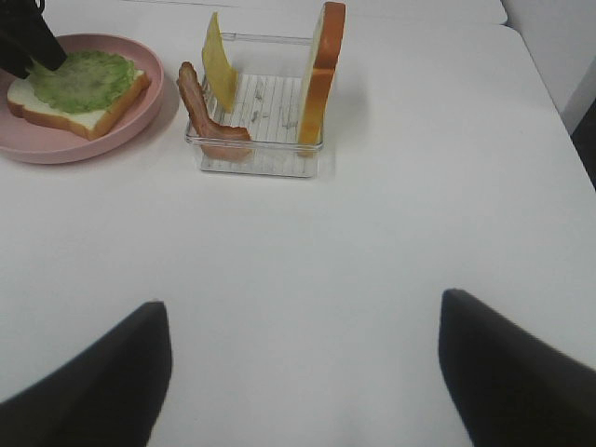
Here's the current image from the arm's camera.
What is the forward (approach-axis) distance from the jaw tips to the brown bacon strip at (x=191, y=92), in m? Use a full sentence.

Along the gripper's pointing direction, the brown bacon strip at (x=191, y=92) lies ahead of the fingertips by 0.351 m.

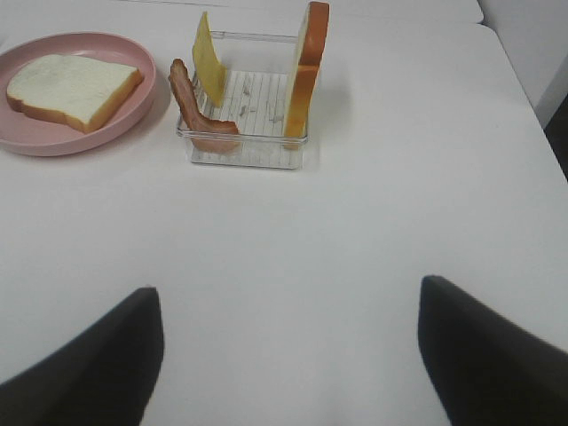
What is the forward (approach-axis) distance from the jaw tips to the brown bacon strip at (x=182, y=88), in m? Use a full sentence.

Along the gripper's pointing direction, the brown bacon strip at (x=182, y=88) lies ahead of the fingertips by 0.351 m.

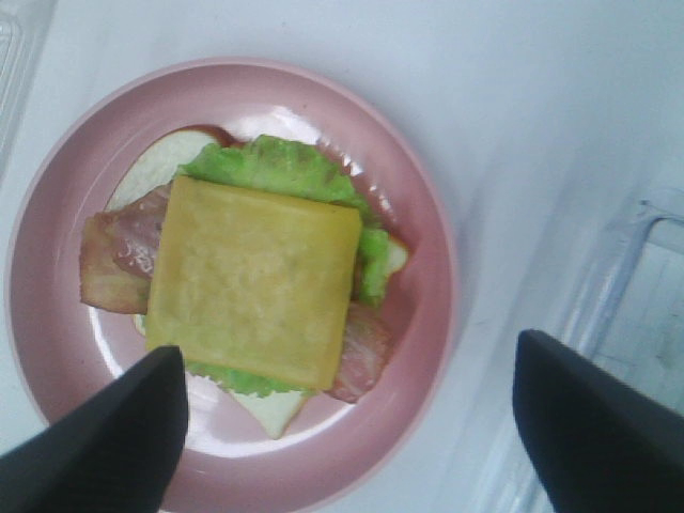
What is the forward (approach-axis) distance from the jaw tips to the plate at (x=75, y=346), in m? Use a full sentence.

Along the gripper's pointing direction, the plate at (x=75, y=346) lies ahead of the fingertips by 0.130 m.

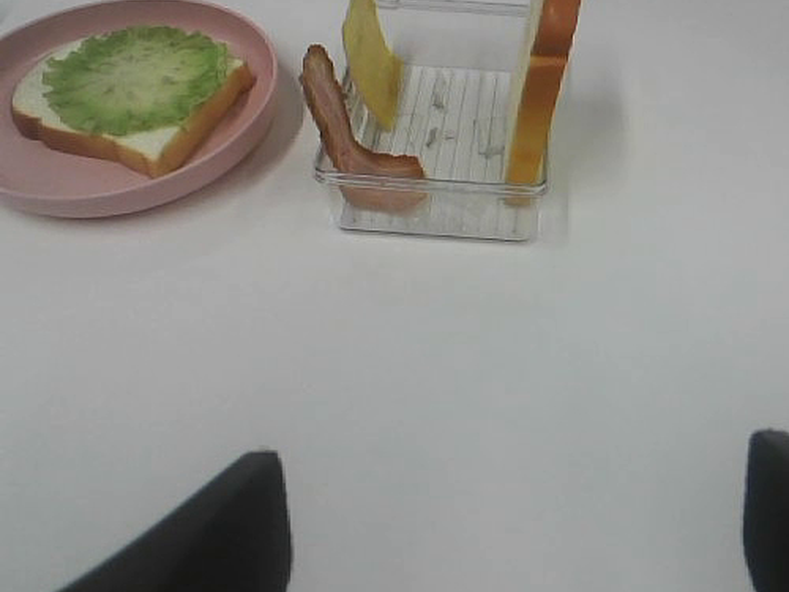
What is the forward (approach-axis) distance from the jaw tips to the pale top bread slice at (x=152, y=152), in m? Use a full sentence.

Along the gripper's pointing direction, the pale top bread slice at (x=152, y=152) lies ahead of the fingertips by 0.380 m.

